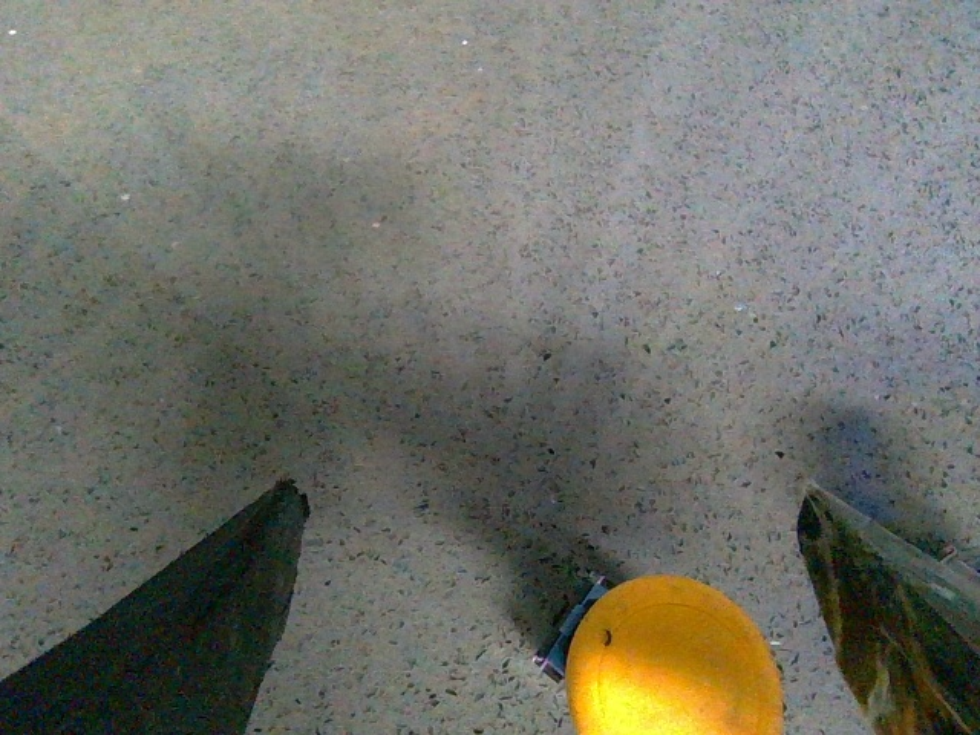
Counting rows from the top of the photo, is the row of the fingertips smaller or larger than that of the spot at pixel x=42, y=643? smaller
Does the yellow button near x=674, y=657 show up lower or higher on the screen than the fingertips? lower
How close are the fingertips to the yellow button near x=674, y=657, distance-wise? 3.7 cm
